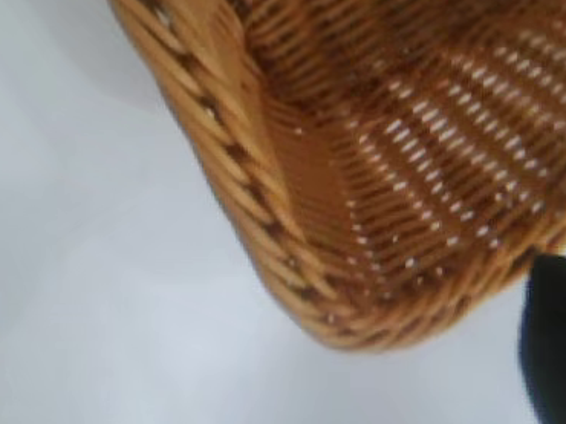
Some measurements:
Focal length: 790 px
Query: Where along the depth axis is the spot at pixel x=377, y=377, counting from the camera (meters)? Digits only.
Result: 0.357
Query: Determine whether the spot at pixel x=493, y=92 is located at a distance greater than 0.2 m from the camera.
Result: yes
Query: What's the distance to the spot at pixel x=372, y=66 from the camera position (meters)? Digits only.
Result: 0.266
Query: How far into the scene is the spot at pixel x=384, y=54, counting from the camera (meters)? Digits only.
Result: 0.266
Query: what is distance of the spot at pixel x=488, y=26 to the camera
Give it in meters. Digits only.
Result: 0.273
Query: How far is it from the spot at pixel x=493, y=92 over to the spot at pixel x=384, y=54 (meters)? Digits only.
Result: 0.038
